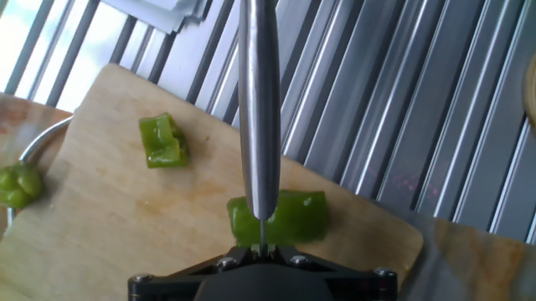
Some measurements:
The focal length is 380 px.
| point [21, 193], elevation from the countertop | 3 cm |
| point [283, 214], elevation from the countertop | 5 cm |
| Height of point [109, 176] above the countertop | 2 cm |
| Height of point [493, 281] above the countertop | 0 cm |
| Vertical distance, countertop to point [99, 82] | 2 cm |
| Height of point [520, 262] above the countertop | 0 cm |
